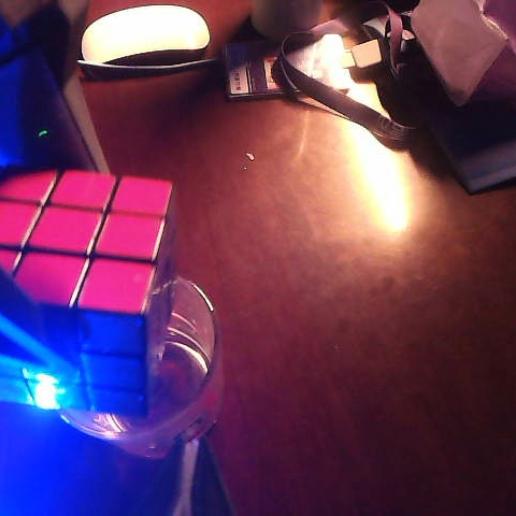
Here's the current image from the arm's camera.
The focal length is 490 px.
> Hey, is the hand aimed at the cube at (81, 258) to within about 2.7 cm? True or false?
false
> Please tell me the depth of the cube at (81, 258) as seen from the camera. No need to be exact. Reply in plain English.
Around 14 cm.
